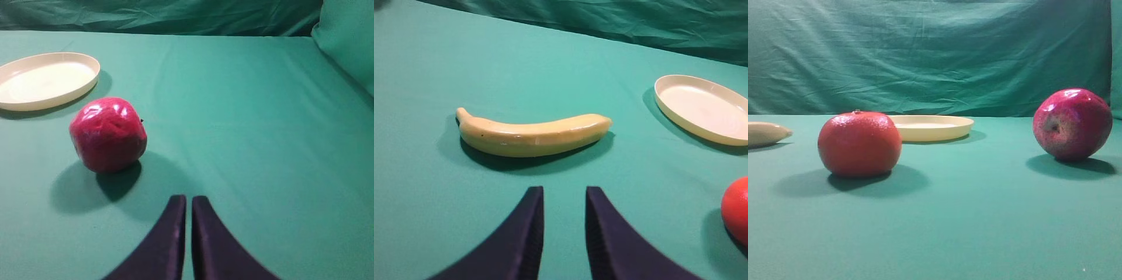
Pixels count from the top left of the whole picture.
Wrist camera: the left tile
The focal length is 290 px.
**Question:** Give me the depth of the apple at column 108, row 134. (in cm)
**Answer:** 27.5 cm

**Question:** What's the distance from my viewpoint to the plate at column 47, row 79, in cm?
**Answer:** 50.7 cm

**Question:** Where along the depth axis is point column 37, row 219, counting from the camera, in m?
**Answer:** 0.281 m

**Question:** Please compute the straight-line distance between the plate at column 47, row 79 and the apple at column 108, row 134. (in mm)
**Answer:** 302 mm

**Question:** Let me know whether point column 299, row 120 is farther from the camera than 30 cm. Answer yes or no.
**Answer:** yes

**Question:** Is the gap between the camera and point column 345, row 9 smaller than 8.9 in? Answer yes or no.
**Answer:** no

